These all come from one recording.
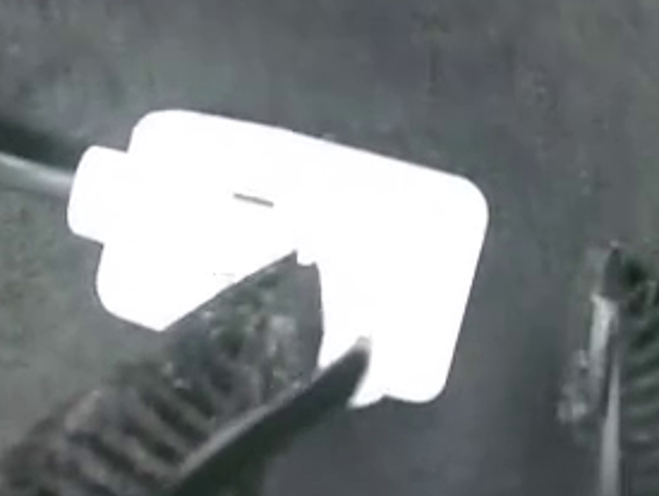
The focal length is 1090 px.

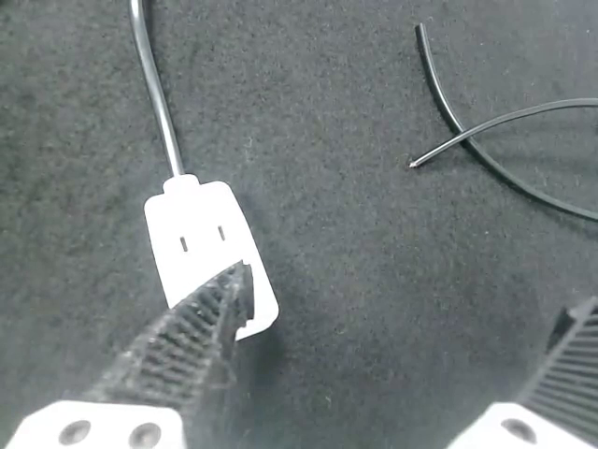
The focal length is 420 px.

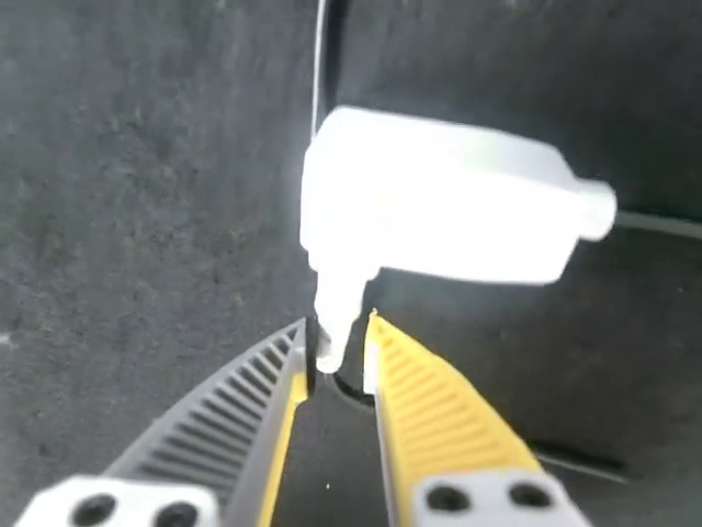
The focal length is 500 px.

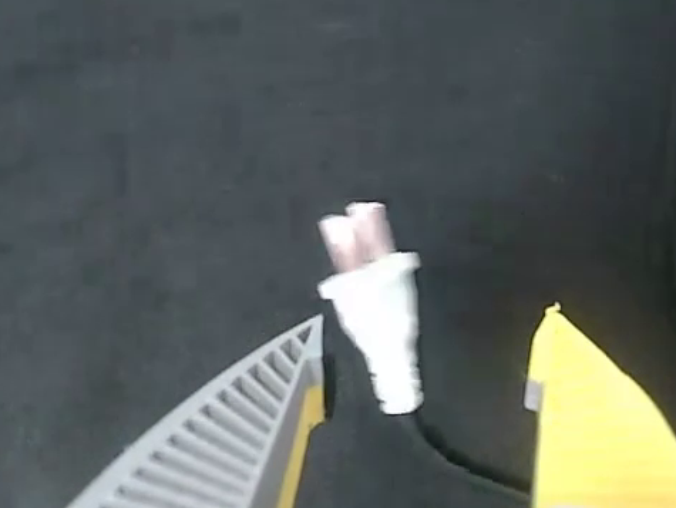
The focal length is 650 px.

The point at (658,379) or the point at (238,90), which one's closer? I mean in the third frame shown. Of the two, the point at (238,90) and the point at (658,379), the one nearest the camera is the point at (238,90).
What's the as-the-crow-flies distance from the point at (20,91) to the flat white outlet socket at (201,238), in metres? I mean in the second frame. The point at (20,91) and the flat white outlet socket at (201,238) sit about 0.086 metres from each other.
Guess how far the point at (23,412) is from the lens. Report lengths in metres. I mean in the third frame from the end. The point at (23,412) appears at a camera distance of 0.124 metres.
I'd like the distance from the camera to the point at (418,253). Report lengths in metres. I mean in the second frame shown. The image puts the point at (418,253) at a depth of 0.169 metres.
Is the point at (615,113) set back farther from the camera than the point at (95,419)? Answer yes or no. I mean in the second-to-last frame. No
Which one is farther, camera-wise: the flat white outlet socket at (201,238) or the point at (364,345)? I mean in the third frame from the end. Looking at the flat white outlet socket at (201,238) and the point at (364,345), the one further back is the point at (364,345).
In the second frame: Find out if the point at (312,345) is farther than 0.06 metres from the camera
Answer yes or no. Yes
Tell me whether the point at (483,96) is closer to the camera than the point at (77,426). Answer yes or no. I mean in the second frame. No
